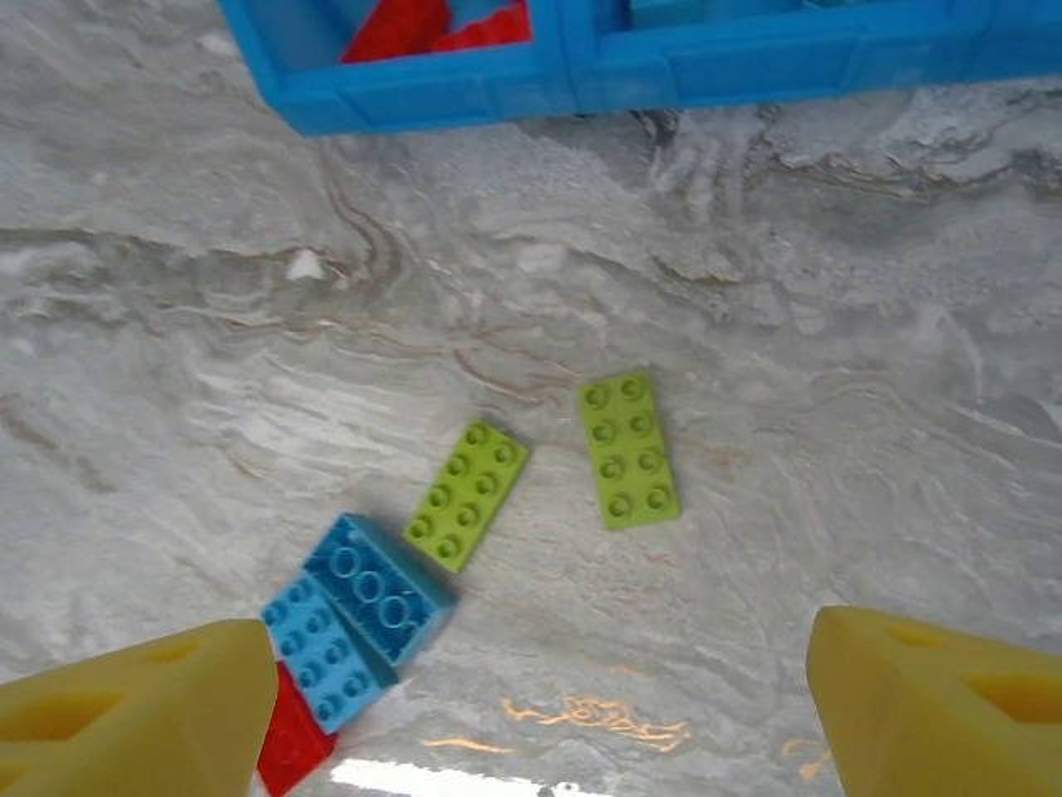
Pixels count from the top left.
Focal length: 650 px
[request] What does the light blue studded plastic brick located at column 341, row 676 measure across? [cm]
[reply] 3 cm
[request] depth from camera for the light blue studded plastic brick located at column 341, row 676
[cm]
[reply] 28 cm
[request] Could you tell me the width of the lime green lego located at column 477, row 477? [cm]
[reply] 3 cm
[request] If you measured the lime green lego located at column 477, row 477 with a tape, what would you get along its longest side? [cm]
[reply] 6 cm
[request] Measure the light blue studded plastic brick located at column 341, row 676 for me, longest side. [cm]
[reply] 6 cm
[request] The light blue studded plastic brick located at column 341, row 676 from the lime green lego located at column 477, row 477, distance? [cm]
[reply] 10 cm
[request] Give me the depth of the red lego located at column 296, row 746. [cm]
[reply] 27 cm
